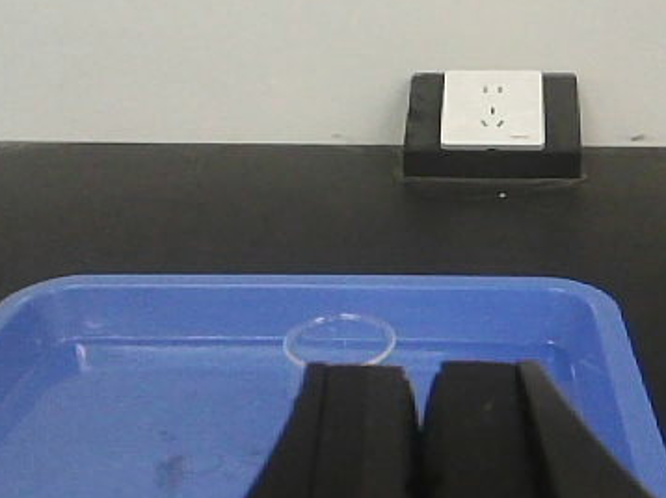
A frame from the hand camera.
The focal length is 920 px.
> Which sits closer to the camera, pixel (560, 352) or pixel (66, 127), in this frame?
pixel (560, 352)
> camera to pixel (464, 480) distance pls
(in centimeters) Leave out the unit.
9.2
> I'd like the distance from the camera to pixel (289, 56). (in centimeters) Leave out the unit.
83.1
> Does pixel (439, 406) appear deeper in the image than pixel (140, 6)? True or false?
False.
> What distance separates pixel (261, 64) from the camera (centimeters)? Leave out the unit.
84.0
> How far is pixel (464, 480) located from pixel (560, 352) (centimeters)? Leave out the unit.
40.5
